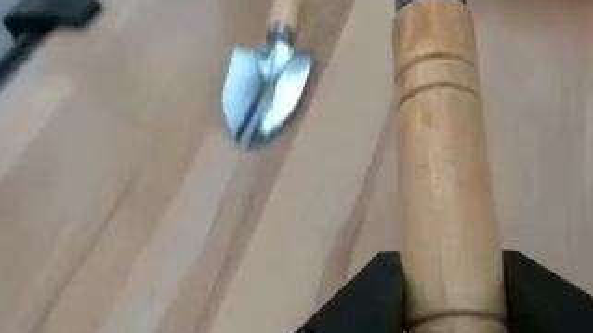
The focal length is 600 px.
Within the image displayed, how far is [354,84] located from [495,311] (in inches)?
9.72

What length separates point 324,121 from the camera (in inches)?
12.21

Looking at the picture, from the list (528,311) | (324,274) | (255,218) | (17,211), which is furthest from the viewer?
(17,211)

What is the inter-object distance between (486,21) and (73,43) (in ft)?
0.819

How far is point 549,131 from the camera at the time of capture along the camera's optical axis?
11.00 inches

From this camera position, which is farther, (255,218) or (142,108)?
(142,108)

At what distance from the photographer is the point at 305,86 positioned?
0.329 metres

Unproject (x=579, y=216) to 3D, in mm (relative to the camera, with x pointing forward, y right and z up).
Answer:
(246, 122, -22)

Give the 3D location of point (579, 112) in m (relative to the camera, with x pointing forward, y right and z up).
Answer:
(0.283, 0.140, 0.027)

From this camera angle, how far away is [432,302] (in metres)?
0.087

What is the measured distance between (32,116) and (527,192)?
10.41 inches

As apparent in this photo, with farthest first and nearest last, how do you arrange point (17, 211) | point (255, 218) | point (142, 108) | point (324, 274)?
point (142, 108), point (17, 211), point (255, 218), point (324, 274)

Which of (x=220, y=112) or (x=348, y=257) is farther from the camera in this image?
(x=220, y=112)

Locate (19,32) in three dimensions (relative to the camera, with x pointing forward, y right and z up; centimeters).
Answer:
(41.3, -17.3, 8.5)

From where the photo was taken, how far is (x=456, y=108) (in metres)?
0.102

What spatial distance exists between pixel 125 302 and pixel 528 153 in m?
0.190

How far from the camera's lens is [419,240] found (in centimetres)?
9.4

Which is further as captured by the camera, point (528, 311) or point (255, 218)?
point (255, 218)

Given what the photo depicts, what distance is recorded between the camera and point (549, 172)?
0.264m

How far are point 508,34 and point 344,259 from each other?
0.170 meters

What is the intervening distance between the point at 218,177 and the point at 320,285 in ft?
0.264

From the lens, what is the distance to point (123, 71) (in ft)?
1.198

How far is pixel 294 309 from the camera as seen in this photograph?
24.4 cm
